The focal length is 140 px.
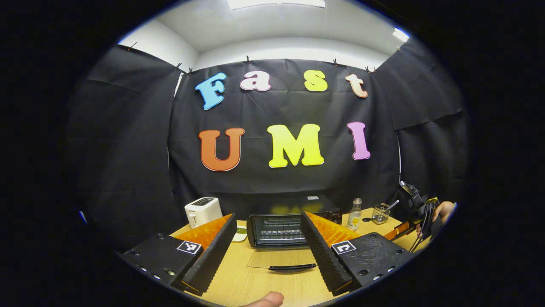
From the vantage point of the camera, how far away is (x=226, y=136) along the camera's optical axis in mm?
789

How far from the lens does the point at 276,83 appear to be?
0.828m

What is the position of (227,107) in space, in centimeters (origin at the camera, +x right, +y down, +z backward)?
(-28.7, -36.3, -81.6)

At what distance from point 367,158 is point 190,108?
4.105ft

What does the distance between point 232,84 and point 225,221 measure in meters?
1.004

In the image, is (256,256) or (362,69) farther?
(362,69)

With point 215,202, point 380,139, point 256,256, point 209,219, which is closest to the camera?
point 256,256

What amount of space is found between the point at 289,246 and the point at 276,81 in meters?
1.070

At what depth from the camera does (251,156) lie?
0.771 meters

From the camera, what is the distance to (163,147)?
65.2 cm

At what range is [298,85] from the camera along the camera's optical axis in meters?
0.821

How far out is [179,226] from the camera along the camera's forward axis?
0.657 m

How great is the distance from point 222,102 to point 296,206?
2.715 feet

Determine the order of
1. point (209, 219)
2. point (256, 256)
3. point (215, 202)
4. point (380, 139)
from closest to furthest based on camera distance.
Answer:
1. point (256, 256)
2. point (209, 219)
3. point (215, 202)
4. point (380, 139)

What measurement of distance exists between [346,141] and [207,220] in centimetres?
89.8

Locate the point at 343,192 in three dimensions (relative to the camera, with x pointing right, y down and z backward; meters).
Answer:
(0.442, 0.252, -0.721)

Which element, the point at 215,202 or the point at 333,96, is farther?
the point at 333,96

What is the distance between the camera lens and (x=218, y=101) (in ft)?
2.676

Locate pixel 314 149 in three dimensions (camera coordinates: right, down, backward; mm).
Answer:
(256, -41, -764)

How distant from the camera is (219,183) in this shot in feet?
2.454

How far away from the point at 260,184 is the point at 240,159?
20.1 cm

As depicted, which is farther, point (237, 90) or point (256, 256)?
point (237, 90)

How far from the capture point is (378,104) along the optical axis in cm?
72.8
